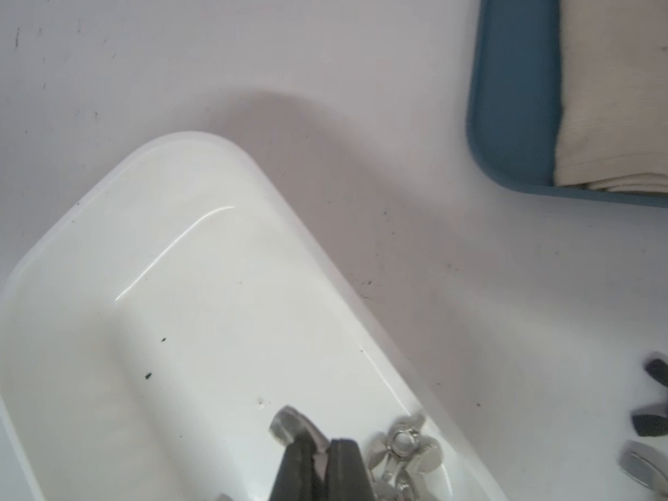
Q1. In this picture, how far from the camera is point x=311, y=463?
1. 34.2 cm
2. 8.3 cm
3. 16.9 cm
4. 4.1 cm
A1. 2

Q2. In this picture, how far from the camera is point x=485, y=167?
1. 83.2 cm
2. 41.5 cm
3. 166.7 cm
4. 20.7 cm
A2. 4

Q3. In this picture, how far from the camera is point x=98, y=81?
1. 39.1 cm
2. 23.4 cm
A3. 2

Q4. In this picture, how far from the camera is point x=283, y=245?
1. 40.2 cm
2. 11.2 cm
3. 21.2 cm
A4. 3

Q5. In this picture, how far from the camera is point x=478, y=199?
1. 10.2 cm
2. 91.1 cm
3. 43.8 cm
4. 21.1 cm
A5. 4

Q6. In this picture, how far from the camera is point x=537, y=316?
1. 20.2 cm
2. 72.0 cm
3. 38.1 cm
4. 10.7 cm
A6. 1

